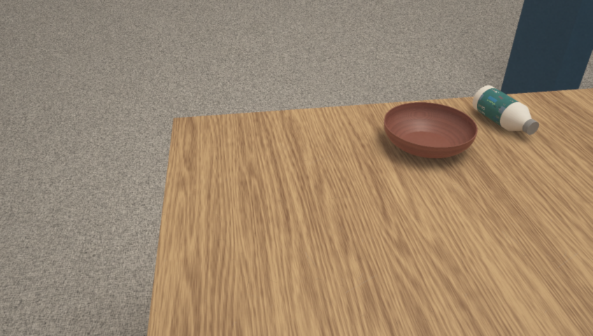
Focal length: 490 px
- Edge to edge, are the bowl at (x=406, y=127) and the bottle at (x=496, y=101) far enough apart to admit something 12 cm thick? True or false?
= false
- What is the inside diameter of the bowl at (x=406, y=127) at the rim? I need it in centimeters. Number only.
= 18
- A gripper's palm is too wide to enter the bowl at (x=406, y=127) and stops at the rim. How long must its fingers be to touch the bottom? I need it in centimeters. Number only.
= 5
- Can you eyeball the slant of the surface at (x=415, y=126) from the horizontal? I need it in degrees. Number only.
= 29
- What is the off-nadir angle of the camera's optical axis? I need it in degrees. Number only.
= 55
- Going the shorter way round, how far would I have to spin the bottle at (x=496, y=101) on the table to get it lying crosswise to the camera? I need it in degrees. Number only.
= 67
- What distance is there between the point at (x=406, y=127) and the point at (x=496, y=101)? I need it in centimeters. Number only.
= 20
